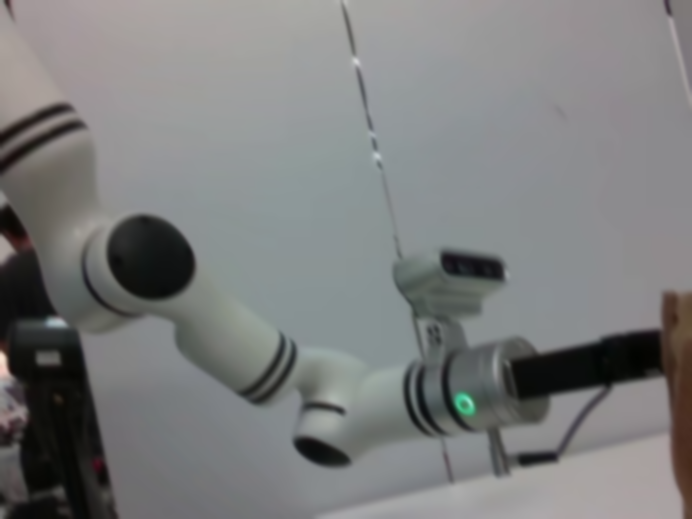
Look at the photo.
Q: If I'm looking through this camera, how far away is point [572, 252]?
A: Roughly 0.910 metres.
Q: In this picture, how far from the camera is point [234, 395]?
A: Roughly 0.869 metres from the viewpoint.
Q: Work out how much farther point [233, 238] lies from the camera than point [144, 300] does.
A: by 0.392 metres
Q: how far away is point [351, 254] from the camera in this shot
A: 0.892 metres, roughly.
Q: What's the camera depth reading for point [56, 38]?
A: Roughly 0.867 metres.
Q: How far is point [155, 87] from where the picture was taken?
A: Roughly 0.876 metres from the viewpoint.
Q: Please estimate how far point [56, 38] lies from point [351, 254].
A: 0.480 metres or so.
